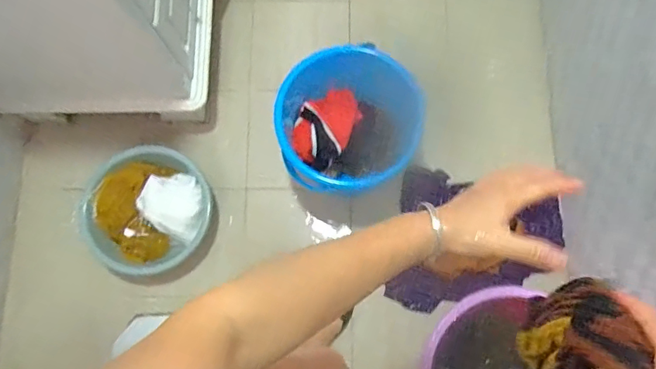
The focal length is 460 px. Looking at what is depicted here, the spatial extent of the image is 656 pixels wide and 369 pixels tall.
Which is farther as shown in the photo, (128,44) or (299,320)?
(128,44)

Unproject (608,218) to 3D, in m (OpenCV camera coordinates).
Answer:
(0.624, 0.076, 0.996)

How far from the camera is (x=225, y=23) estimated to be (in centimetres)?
132.5

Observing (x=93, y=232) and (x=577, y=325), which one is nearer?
(x=577, y=325)

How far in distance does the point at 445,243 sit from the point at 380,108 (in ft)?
2.468

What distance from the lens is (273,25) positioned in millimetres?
1330

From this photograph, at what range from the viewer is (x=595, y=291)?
38.2 centimetres

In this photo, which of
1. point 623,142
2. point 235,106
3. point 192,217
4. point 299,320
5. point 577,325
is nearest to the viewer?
point 299,320

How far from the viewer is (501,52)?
1.377 meters

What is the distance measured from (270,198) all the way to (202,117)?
0.954ft

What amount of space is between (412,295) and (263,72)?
73.2cm

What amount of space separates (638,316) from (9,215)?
133.8cm

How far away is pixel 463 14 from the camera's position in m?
1.392

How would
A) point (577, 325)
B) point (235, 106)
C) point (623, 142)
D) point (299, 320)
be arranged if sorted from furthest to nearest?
point (235, 106), point (623, 142), point (577, 325), point (299, 320)

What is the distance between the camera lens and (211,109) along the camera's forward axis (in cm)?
128.2

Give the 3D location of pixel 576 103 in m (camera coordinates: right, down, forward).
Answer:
(0.629, -0.205, 1.145)

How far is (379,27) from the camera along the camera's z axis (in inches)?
54.89

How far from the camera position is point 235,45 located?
1322mm

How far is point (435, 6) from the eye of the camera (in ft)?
4.589

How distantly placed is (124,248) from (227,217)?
0.878 ft

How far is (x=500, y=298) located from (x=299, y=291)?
0.784m

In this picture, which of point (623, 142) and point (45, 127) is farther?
point (45, 127)

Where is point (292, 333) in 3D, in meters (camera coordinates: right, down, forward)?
(-0.026, 0.109, 0.339)
